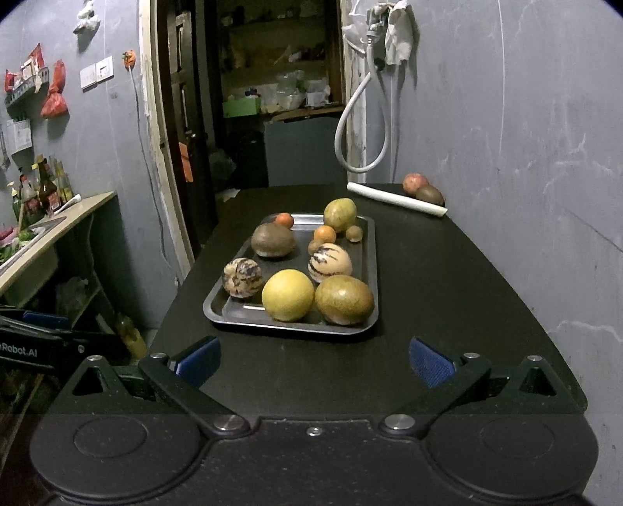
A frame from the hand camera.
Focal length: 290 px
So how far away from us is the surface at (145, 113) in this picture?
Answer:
I'd say 825 mm.
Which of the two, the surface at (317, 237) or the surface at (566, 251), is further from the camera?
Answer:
the surface at (317, 237)
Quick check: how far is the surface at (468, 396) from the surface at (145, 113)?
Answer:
I get 1168 mm.
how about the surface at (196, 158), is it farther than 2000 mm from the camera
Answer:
nope
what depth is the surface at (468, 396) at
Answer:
Its depth is about 68 mm.
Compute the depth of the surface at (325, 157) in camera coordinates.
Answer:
The camera is 1310 mm from the surface at (325, 157).
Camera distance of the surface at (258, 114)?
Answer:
Estimated at 1898 mm.
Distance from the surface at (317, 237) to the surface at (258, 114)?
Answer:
Just about 1843 mm.
